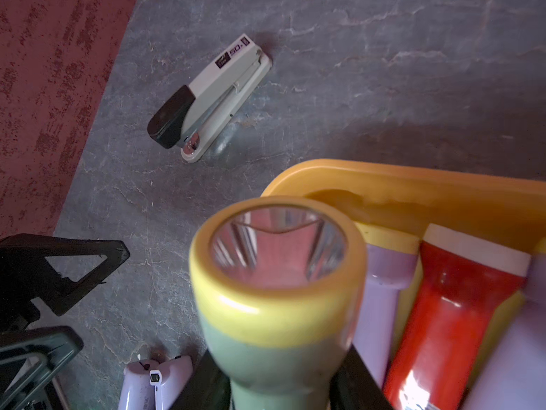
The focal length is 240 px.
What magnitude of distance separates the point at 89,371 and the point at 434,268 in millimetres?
461

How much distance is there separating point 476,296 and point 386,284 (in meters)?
0.04

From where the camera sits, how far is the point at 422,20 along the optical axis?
0.19m

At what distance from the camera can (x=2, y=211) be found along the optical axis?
44.9 cm

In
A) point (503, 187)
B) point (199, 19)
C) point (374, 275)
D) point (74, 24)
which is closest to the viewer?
point (503, 187)

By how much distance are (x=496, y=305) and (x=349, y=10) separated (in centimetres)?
25.3

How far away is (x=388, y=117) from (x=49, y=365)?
26.1 centimetres

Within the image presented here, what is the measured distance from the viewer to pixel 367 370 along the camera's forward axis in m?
0.07

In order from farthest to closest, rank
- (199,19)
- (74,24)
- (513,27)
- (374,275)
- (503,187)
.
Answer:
(74,24)
(199,19)
(513,27)
(374,275)
(503,187)

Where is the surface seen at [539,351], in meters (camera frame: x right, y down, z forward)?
(0.128, 0.065, 0.112)

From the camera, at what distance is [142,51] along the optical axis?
0.41m

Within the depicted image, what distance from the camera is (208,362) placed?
0.08 meters

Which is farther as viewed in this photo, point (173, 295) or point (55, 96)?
point (55, 96)

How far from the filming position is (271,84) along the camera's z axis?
0.26m

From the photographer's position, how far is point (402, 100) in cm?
19.3

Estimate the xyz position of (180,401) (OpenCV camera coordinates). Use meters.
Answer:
(-0.025, 0.050, 0.066)

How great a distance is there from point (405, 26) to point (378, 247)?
0.18 metres

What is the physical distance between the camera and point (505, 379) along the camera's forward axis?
0.389 ft

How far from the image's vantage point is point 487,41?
170mm

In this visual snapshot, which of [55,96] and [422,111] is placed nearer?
[422,111]

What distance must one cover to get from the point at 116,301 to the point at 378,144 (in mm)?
386

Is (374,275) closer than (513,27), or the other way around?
(374,275)

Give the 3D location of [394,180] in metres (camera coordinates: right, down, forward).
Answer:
(0.069, -0.013, 0.133)
